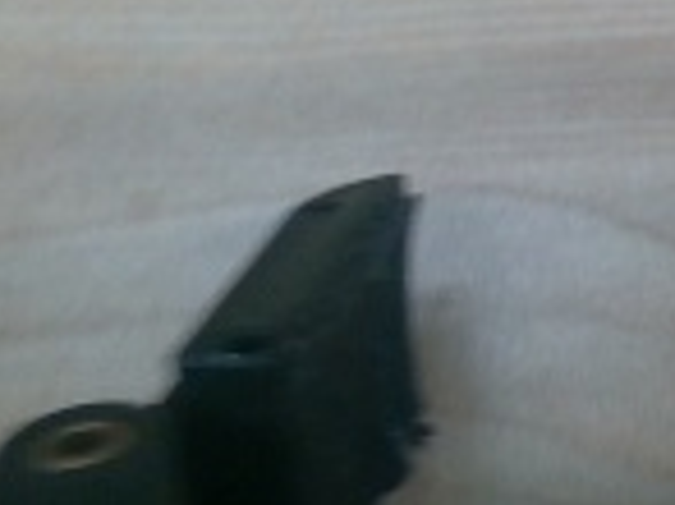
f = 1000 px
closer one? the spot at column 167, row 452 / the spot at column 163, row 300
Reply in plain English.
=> Closer: the spot at column 167, row 452
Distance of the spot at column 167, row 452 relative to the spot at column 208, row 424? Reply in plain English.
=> It comes to 3 mm.
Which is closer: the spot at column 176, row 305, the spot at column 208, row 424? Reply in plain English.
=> The spot at column 208, row 424, it seems.
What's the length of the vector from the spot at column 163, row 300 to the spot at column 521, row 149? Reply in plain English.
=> About 44 mm, straight-line.
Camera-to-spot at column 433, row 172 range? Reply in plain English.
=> It's 118 mm away.
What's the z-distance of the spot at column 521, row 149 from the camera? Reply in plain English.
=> About 116 mm from the camera.
